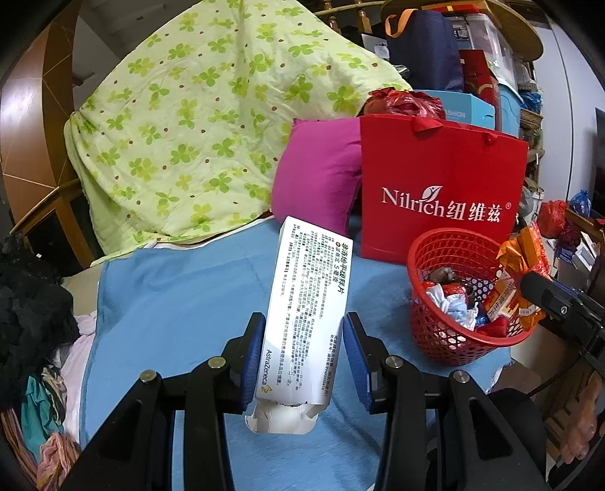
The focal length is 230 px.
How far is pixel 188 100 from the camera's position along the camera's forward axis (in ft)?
2.50

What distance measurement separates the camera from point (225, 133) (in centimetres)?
88.8

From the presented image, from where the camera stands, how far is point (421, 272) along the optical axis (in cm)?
37.1

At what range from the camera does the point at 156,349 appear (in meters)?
0.40

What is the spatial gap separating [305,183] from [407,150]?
0.30 metres

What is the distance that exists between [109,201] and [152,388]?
1.15 m

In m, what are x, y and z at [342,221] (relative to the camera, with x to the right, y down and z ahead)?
(0.100, -0.095, 0.571)

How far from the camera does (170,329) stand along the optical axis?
446mm

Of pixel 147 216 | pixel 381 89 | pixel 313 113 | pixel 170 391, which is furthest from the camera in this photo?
pixel 147 216

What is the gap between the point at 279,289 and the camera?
0.369 ft

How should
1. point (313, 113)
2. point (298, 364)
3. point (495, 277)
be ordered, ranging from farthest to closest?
point (313, 113) > point (495, 277) > point (298, 364)

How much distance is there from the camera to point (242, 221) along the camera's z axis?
2.964 ft

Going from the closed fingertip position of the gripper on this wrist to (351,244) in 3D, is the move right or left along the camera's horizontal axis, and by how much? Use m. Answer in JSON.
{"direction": "right", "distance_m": 0.031}

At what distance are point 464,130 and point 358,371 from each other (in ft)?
1.24

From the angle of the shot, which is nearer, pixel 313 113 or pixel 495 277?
pixel 495 277

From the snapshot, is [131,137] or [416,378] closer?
[416,378]

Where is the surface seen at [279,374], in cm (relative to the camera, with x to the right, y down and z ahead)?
(-1.0, 5.3, 9.8)

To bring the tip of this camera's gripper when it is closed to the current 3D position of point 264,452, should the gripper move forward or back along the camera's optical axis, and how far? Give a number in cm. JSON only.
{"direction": "forward", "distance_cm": 9.4}

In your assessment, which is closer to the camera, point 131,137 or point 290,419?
point 290,419

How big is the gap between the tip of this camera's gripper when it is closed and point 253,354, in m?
0.05

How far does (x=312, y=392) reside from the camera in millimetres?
101

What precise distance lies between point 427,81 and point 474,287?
26.02 inches

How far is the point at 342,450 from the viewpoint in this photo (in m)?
0.22

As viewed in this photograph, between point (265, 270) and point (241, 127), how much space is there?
719mm

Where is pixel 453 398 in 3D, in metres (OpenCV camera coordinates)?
(0.051, 0.047, 0.055)

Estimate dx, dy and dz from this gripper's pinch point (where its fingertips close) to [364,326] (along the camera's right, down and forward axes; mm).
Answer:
(111, 83, 256)

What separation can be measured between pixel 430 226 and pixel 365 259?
0.625ft
